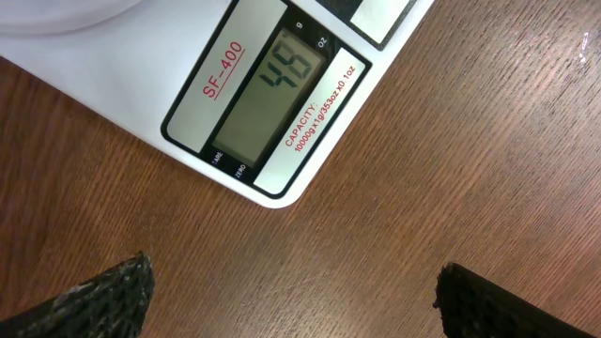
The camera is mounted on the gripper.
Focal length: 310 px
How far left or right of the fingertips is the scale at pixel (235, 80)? Left by 24 mm
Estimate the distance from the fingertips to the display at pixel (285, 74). 74 mm
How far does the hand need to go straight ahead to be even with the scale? 47 mm
